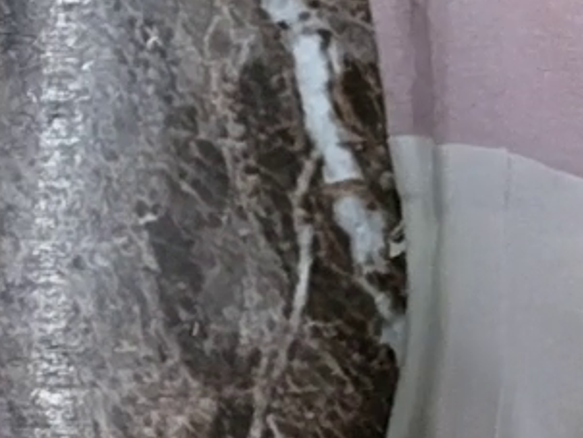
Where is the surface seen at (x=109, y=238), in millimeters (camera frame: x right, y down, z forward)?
(-28, 3, 99)

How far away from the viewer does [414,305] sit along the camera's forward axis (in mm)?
101

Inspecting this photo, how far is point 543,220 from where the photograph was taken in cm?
10.2

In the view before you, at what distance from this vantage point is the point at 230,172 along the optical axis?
100mm

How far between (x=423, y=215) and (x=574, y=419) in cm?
4.3

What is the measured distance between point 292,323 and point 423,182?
3.0 cm

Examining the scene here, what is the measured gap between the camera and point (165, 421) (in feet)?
0.32

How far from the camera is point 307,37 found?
0.336 ft

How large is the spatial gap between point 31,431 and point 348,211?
61 mm

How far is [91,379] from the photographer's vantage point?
0.10 metres

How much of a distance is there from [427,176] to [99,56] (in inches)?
2.18

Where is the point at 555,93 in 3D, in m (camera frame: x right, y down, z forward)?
(0.044, -0.021, 0.104)

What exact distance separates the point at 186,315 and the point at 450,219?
0.04 meters

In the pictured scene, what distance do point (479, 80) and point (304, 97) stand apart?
0.03 meters

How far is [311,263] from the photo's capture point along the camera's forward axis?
100 millimetres

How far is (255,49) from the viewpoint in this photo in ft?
0.33

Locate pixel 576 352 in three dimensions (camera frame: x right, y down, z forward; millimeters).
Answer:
(47, 22, 101)

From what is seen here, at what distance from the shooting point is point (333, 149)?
0.333ft
